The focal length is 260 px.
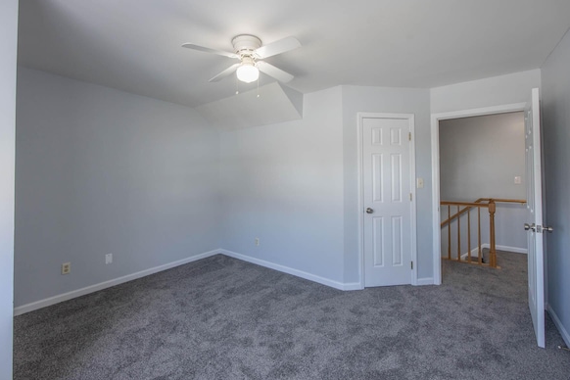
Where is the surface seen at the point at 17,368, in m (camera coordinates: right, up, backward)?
(-1.82, -1.21, -1.71)

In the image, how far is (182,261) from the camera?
3.75 m

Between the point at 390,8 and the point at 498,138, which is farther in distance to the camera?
the point at 498,138

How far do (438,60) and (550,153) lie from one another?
1248 mm

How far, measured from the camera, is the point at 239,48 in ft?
6.12

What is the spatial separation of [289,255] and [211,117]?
2397mm

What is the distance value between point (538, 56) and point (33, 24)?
3.94 metres

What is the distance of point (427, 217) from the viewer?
303 centimetres

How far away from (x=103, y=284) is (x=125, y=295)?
0.41m

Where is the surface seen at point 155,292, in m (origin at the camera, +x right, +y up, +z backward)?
(-1.47, -1.15, -2.87)

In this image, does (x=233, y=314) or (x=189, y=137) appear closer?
(x=233, y=314)

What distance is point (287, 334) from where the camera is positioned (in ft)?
6.92

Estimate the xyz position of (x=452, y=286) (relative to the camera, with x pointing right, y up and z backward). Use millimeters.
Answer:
(1923, -1104, -2991)

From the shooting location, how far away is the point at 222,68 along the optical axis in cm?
241

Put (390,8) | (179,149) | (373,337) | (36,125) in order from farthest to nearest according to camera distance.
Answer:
1. (179,149)
2. (36,125)
3. (373,337)
4. (390,8)

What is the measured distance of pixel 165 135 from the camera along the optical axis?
3.52m

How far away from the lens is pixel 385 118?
2965 mm

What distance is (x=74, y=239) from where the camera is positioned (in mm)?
2753

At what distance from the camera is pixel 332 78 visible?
2.71 metres

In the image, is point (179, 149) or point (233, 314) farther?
point (179, 149)

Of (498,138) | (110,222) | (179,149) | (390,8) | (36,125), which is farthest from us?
(498,138)

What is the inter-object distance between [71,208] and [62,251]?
46cm

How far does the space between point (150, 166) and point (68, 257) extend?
1.34 m
